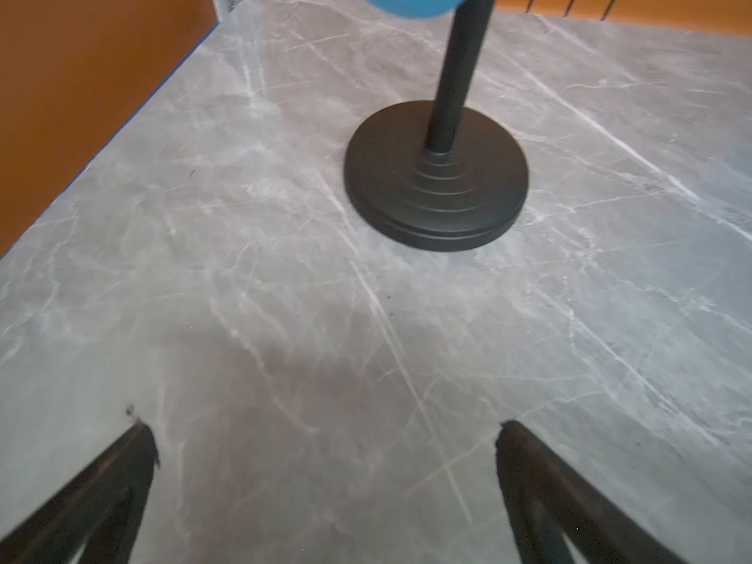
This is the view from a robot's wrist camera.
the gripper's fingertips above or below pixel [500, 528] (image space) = above
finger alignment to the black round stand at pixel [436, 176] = right 0.06m / up 0.02m
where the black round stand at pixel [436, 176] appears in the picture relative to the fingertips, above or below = above
